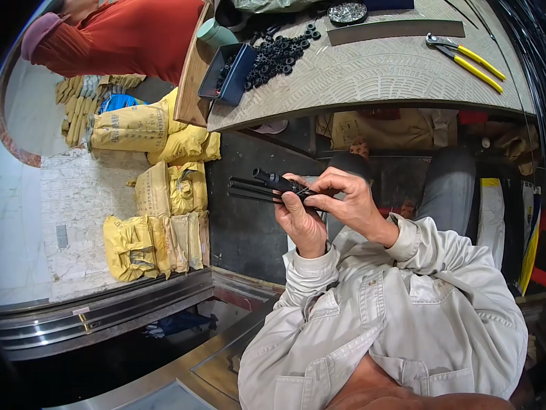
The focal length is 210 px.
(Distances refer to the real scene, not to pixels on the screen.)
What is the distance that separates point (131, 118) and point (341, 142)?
138.5cm

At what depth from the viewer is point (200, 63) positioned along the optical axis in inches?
17.05

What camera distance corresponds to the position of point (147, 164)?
4.992 feet

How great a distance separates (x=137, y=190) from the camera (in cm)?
139.2

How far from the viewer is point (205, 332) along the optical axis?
75.36 inches

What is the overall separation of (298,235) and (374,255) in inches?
8.91

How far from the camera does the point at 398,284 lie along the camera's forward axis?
0.237 meters

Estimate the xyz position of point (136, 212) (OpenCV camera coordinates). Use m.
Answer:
(-1.138, 0.056, 1.467)

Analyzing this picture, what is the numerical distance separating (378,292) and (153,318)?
1456 millimetres

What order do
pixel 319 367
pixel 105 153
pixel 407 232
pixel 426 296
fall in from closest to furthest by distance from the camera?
pixel 319 367, pixel 426 296, pixel 407 232, pixel 105 153

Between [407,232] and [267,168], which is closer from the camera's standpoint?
[407,232]

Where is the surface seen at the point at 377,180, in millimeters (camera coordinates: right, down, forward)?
(523, -125, 958)

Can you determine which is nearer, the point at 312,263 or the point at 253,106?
the point at 312,263

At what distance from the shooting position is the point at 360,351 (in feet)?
0.544

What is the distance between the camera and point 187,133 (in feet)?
4.335

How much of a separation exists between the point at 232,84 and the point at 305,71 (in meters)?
0.160

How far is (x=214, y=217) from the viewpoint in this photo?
5.089ft

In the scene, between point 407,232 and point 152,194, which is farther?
point 152,194

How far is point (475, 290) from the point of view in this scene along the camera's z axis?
0.467 ft

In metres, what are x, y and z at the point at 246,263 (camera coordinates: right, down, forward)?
(-0.188, 0.405, 1.406)

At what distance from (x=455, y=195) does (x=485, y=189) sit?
0.559 meters

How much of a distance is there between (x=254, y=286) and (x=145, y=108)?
1.529m

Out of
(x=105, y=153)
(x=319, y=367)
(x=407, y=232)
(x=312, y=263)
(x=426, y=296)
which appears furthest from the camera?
(x=105, y=153)
